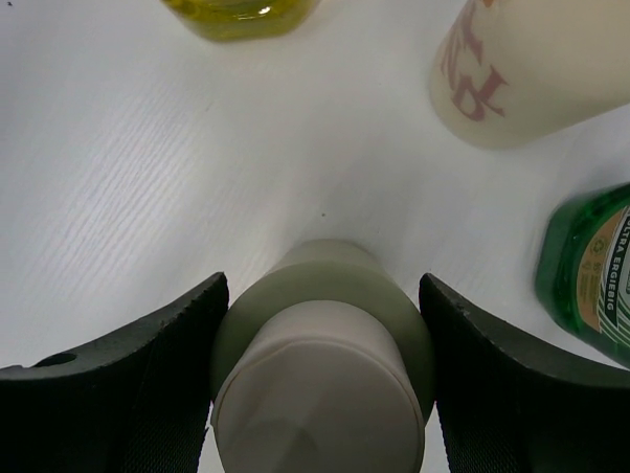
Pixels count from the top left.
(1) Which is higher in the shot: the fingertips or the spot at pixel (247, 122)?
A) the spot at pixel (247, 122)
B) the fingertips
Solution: A
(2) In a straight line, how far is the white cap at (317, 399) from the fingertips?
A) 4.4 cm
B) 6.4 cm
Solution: B
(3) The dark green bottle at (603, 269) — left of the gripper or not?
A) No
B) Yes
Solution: A
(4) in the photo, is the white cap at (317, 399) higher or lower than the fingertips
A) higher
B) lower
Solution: B
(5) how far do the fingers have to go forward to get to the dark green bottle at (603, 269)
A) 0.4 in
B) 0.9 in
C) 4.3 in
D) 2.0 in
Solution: B
